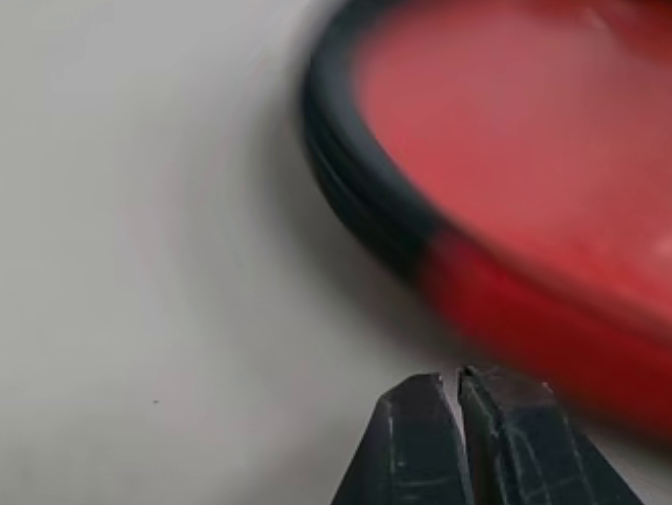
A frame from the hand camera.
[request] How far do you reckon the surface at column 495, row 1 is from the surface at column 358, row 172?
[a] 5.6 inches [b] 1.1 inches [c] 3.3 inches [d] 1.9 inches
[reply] [c] 3.3 inches
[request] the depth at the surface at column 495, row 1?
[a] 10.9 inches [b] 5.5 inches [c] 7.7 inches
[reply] [c] 7.7 inches
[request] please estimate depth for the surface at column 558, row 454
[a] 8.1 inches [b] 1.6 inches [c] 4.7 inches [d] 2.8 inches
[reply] [d] 2.8 inches
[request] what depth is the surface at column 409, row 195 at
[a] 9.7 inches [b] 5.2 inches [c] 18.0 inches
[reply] [b] 5.2 inches
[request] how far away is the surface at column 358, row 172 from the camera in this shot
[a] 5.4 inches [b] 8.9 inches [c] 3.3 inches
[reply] [a] 5.4 inches
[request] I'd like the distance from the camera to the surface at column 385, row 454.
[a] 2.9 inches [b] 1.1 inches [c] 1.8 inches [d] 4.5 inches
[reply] [a] 2.9 inches
